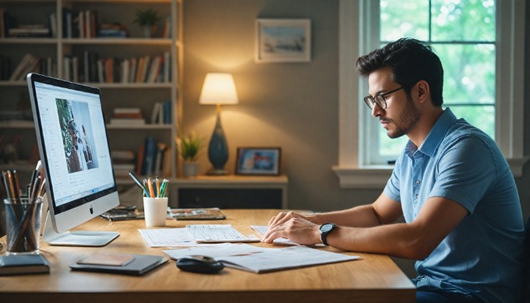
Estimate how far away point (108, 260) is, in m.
1.402
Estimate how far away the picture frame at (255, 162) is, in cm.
399.2
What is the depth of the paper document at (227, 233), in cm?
186.1
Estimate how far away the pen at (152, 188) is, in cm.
202.3
